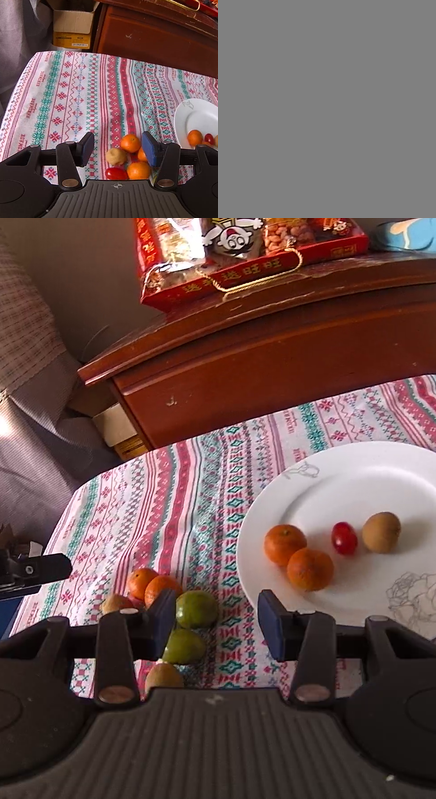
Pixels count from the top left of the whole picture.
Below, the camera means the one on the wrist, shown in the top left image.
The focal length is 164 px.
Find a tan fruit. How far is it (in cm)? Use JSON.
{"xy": [115, 156], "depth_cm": 21.0}
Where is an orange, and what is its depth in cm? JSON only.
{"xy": [130, 142], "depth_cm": 23.1}
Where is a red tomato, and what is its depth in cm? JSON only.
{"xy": [115, 173], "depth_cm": 20.0}
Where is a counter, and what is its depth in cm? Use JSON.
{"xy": [74, 98], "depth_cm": 28.8}
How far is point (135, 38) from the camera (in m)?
0.367
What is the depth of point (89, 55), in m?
0.352
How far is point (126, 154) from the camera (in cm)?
22.2
